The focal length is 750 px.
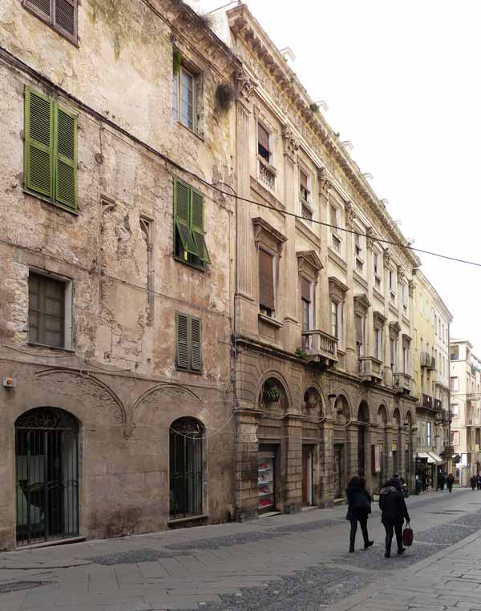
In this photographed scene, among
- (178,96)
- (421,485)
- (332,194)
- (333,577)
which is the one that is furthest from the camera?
(421,485)

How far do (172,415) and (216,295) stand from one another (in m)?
3.67

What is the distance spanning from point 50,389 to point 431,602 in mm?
7271

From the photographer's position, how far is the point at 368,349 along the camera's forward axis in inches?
1316

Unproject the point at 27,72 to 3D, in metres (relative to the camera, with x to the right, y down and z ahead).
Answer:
(-3.70, -4.06, 13.07)

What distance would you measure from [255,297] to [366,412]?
14.1 metres

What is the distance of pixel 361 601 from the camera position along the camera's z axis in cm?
852

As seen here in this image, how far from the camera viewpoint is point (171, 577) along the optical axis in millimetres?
9953

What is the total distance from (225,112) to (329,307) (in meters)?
10.3

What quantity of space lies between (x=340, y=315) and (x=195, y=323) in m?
13.1

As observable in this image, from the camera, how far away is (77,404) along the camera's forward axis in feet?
44.6

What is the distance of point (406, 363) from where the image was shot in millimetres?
42969

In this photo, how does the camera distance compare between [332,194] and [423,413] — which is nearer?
[332,194]

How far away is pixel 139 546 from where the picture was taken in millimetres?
13117

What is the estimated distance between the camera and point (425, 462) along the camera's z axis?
149 feet

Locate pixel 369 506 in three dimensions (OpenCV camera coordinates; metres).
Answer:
(2.33, 3.65, 13.62)

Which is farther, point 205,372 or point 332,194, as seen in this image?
point 332,194

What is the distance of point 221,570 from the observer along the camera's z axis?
10.8m

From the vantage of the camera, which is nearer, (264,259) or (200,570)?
(200,570)

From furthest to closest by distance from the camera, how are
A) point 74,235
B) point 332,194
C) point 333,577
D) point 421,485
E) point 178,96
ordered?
point 421,485 → point 332,194 → point 178,96 → point 74,235 → point 333,577

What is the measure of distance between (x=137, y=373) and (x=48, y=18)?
6964 millimetres

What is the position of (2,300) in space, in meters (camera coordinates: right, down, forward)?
(-3.84, -0.08, 12.15)

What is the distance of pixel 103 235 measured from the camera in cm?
1470
